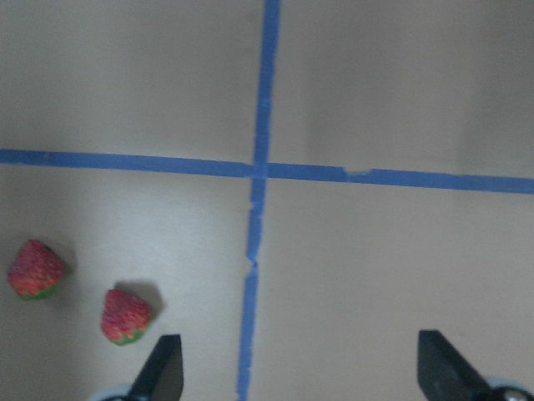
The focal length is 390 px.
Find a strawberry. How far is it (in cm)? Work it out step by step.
Location: (36, 271)
Edge pixels: (15, 260), (56, 284)
Size in pixels = sqrt((56 - 15)^2 + (284 - 260)^2) = 48 px
Physical size ≈ 2.9 cm
Depth = focal length * physical size / size in pixels = 390 * 2.9 / 48 = 23.6 cm
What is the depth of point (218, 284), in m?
0.269
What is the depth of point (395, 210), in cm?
25.2
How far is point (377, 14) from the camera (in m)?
0.223
